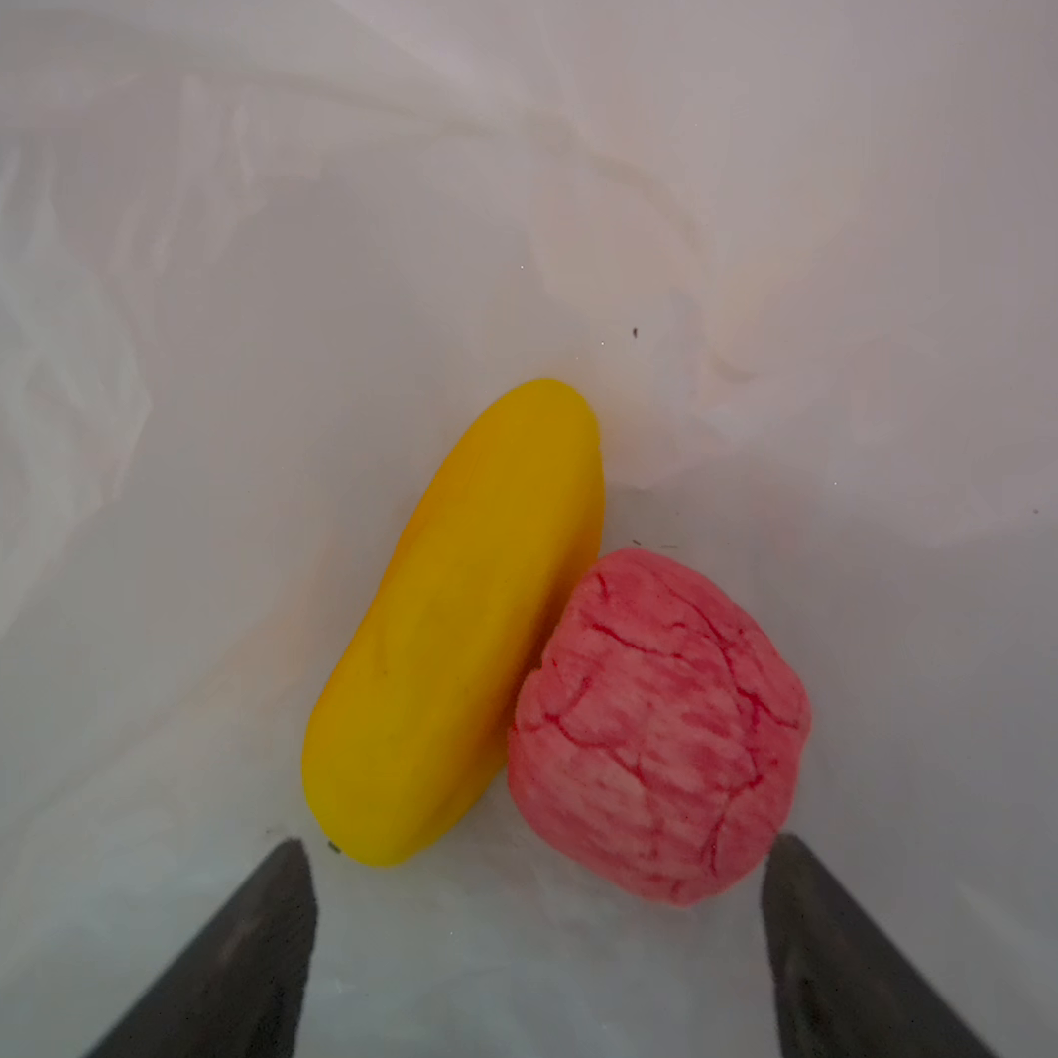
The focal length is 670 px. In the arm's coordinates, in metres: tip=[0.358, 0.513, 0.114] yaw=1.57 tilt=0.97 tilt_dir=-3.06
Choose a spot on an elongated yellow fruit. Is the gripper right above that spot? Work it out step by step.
Elongated yellow fruit: at (404, 750)
Where the gripper would land: (572, 887)
Error right in the picture ≈ -0.035 m
Error up in the picture ≈ 0.026 m
Picture right, in the arm's axes = (cos(yaw), sin(yaw)) = (cos(1.57), sin(1.57)) = (0.001, 1.000)
Picture up, in the arm's axes = (-sin(yaw), cos(yaw)) = (-1.000, 0.001)
Move = error right × picture right + error up × picture up = -0.035 × (0.001, 1.000) + 0.026 × (-1.000, 0.001) = (-0.026, -0.035) m
Goal = tip + move = (0.358, 0.513) + (-0.026, -0.035) = (0.332, 0.478) m
Length of the move = √((-0.026)² + (-0.035)²) = 0.044 m
Lined up (within 0.02 m)? 0.044 ≥ 0.02, so no
